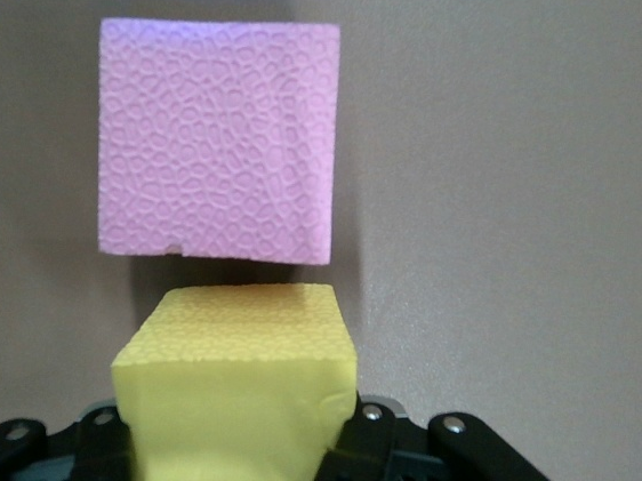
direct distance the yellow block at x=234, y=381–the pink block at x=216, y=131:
6.3 centimeters
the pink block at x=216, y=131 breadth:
5.9 centimeters
